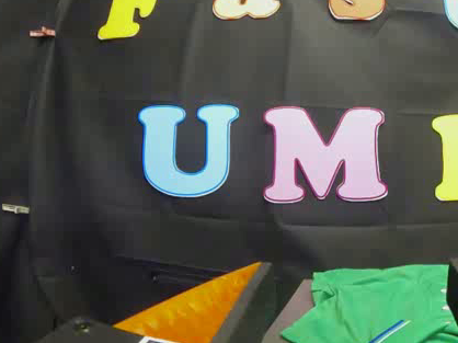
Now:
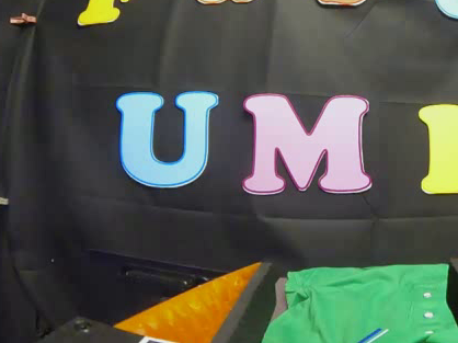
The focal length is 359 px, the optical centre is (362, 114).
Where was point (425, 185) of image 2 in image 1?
[439, 193]
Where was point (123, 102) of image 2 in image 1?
[145, 115]
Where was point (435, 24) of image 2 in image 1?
[446, 37]
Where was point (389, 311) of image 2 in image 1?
[410, 305]
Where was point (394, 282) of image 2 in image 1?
[414, 280]
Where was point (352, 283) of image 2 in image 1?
[374, 281]
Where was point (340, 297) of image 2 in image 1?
[364, 294]
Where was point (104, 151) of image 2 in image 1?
[127, 162]
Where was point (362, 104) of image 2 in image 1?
[377, 115]
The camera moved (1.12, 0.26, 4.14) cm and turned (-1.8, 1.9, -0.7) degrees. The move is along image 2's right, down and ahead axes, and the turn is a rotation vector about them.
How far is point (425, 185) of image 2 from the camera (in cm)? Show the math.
Match in image 1: (439, 193)
Lens distortion: too large to triangulate
Estimated depth ≈ 96.6 cm
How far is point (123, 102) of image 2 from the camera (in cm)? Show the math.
Match in image 1: (145, 115)
Lens distortion: too large to triangulate
Estimated depth ≈ 89.2 cm
